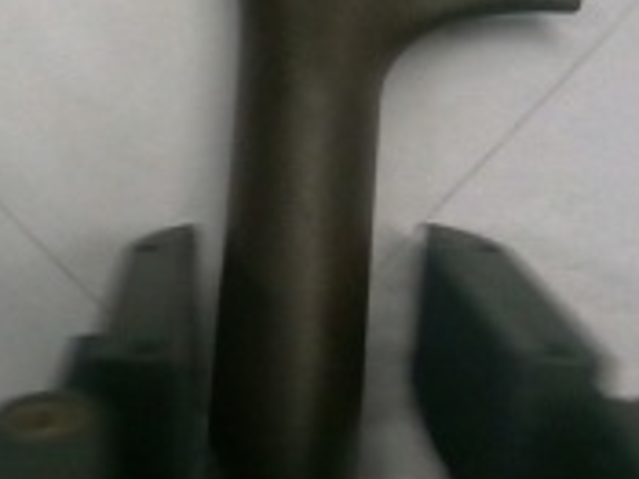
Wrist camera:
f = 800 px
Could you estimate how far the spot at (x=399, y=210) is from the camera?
114mm.
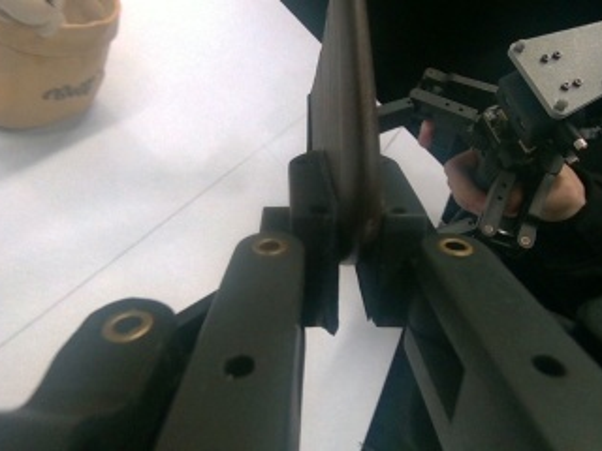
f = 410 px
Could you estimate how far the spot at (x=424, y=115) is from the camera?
292mm.
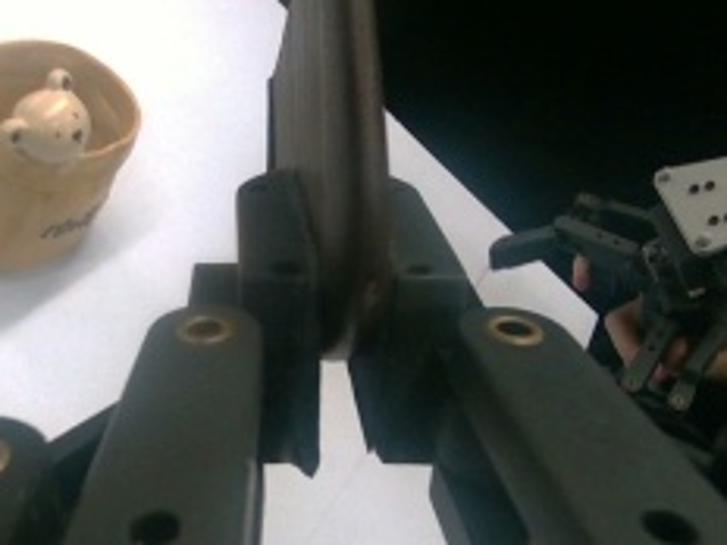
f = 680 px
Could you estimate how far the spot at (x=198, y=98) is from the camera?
462mm.
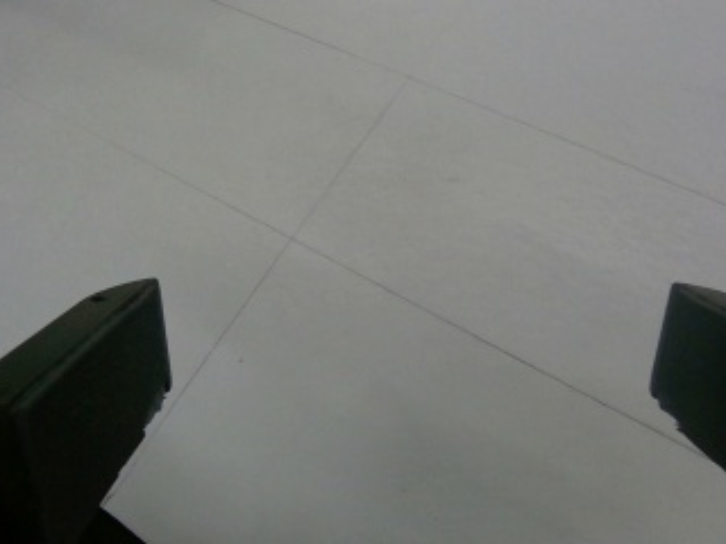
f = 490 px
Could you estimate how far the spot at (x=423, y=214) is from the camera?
192mm.
